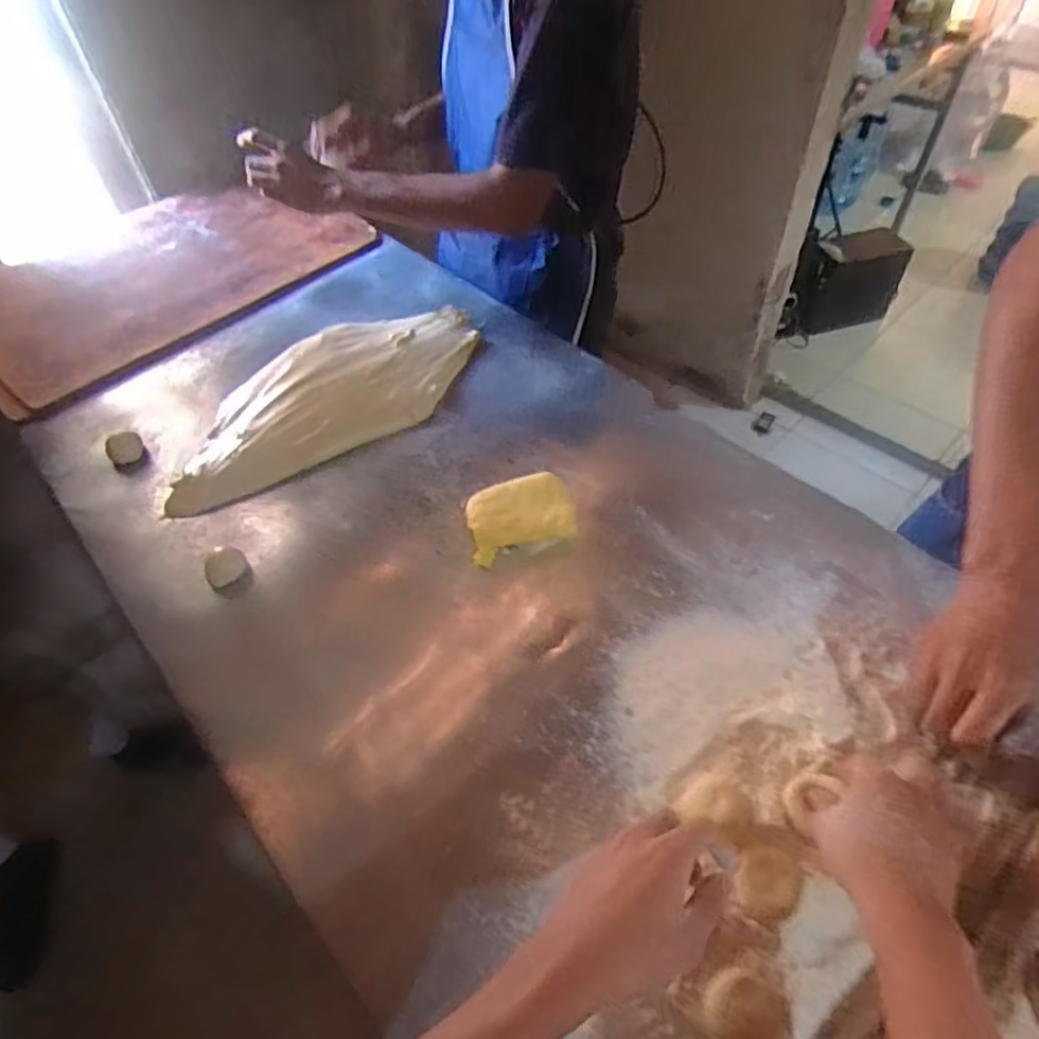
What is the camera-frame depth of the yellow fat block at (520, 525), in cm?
69.7
